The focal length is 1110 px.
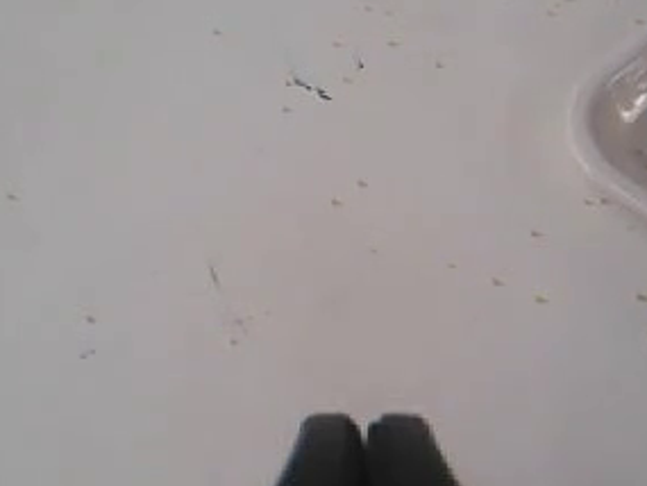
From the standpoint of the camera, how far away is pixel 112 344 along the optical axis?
10.33 inches

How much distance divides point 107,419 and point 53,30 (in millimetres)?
139

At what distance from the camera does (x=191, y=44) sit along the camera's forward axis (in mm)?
331

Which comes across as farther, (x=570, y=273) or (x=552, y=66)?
(x=552, y=66)

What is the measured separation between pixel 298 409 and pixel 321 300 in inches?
1.19

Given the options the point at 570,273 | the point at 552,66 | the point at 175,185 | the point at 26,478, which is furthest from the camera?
the point at 552,66

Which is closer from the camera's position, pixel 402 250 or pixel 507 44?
pixel 402 250

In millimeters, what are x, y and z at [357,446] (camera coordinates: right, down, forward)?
(3, 19, 108)

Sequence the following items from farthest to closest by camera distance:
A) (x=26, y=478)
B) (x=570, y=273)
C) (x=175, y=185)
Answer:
(x=175, y=185) > (x=570, y=273) > (x=26, y=478)

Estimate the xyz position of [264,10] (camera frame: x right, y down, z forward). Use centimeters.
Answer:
(-1.8, -7.1, 33.9)

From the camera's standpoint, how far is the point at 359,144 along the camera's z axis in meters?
0.30

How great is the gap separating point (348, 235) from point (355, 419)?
5.3 cm

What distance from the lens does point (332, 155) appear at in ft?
0.98

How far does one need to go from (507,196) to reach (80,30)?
14.1 centimetres

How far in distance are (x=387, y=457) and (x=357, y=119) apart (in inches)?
8.27

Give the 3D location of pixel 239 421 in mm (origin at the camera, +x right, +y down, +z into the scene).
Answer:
(-18, 39, 248)

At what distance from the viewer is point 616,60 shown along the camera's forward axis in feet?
1.04

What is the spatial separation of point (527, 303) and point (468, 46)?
0.09 meters

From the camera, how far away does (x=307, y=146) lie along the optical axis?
0.30 meters

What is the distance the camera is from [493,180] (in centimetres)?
29.1

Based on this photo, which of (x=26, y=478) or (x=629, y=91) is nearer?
(x=26, y=478)

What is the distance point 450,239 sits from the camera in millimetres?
279

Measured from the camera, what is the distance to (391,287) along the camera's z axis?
0.27 m
